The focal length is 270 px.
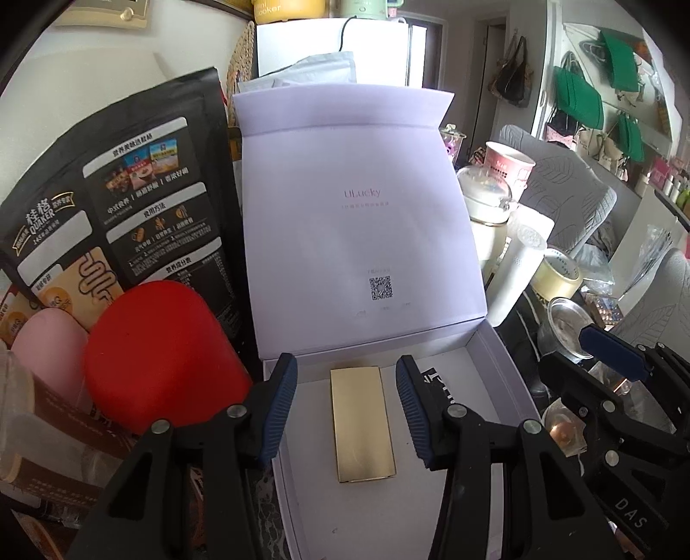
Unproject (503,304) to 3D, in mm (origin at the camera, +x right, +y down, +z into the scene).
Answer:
(193, 15, 277)

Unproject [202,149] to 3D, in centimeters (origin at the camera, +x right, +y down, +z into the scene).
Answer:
(-10.3, -10.3, 15.2)

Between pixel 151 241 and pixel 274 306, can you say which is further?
pixel 274 306

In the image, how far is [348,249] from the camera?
22.6cm

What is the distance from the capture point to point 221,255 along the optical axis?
203 millimetres

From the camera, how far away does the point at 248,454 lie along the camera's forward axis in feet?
0.206

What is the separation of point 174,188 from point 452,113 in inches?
133.96

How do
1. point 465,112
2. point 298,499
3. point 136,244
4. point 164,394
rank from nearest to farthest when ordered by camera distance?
point 164,394
point 136,244
point 298,499
point 465,112

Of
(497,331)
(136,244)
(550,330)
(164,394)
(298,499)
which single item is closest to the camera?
(164,394)

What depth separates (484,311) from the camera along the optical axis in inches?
9.50

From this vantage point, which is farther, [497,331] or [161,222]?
[497,331]

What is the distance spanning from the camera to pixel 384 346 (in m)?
0.231

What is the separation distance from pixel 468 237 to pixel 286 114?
0.220 meters

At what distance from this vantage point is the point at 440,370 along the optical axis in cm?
26.1

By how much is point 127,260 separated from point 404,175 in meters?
0.257

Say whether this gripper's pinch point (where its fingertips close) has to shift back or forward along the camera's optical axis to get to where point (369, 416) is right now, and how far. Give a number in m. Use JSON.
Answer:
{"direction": "forward", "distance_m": 0.065}

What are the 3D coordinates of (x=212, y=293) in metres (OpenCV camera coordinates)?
(-0.114, 0.001, 0.209)

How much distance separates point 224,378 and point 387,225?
0.598 ft

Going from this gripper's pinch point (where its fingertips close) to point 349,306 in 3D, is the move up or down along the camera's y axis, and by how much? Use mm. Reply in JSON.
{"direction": "up", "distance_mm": 22}

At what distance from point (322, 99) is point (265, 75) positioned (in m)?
0.216

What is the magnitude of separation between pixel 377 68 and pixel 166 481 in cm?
89.6

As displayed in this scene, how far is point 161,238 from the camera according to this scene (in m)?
0.163

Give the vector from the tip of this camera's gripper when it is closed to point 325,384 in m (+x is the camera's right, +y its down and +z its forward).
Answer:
(-0.017, 0.057, 0.120)

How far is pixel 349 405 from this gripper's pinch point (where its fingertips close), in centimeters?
9.1

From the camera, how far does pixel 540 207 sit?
0.496 meters

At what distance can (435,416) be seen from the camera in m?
0.076

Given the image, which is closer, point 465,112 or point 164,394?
point 164,394
